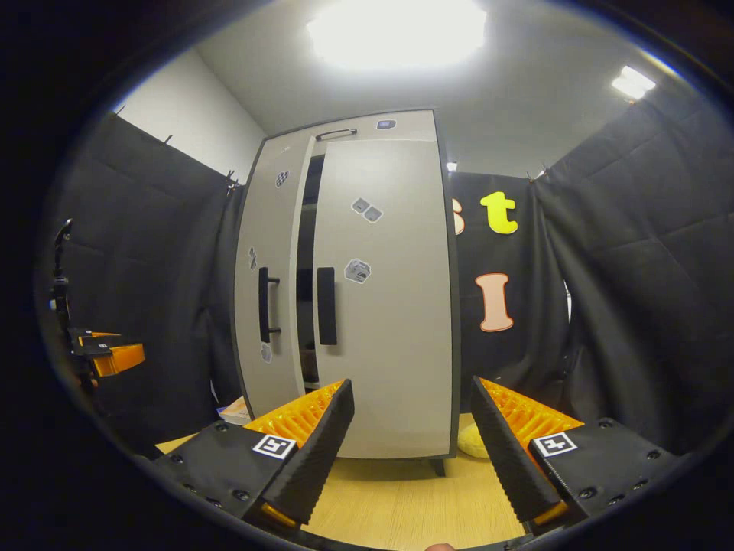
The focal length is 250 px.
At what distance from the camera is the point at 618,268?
521mm

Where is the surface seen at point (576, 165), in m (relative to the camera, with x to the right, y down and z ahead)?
(0.922, -0.602, 0.699)

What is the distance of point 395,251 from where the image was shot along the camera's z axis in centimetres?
40.7

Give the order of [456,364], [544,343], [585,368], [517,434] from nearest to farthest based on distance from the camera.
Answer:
[517,434] < [456,364] < [585,368] < [544,343]

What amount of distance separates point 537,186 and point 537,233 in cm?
34.1

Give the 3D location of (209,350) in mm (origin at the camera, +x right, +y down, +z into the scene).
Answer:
(-687, 339, 828)

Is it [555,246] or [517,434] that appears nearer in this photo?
[517,434]

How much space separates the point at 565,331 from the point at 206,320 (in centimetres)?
160.8

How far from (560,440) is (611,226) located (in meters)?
1.003

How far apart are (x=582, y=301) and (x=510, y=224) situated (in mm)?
608

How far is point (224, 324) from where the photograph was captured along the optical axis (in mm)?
905

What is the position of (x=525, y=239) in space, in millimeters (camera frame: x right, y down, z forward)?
(829, -229, 1083)

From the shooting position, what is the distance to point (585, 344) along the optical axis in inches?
27.09

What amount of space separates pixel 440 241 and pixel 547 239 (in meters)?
0.993

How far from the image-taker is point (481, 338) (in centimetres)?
104.7

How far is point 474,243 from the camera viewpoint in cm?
115.0

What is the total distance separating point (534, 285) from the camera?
1015 millimetres

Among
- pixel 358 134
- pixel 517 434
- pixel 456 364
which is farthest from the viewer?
pixel 358 134

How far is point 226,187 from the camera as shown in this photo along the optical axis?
1030mm

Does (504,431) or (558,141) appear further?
(558,141)

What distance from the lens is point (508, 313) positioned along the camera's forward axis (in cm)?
103.6

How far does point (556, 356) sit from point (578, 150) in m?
1.144

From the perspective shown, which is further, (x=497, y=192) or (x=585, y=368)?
(x=497, y=192)
